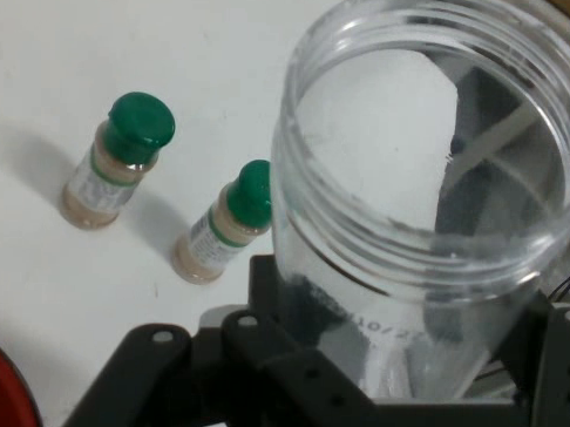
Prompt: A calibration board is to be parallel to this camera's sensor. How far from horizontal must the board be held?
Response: 44°

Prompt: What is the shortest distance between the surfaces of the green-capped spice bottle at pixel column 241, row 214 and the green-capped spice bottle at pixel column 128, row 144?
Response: 43mm

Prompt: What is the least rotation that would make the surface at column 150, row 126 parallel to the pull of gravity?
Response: 87°

